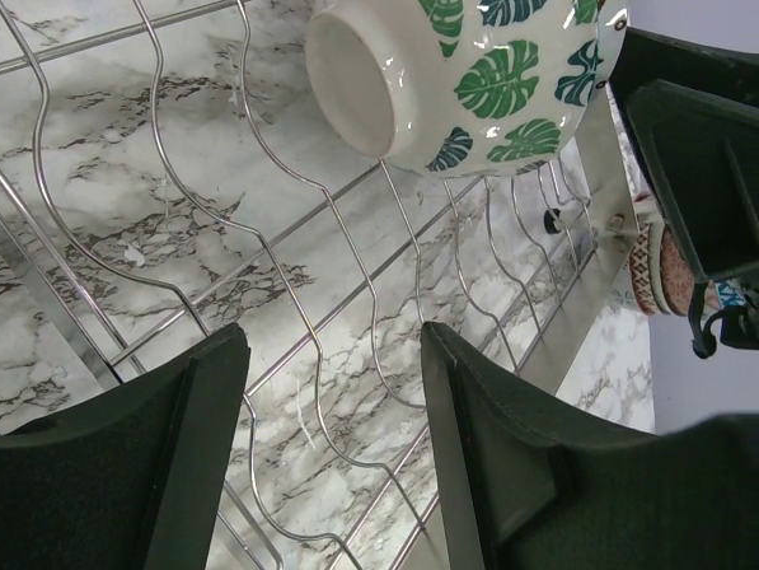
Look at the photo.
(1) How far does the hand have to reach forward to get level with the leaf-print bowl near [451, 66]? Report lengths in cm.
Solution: Around 5.9 centimeters
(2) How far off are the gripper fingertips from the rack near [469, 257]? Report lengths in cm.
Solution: Around 23.1 centimeters
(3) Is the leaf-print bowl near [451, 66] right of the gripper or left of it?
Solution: Right
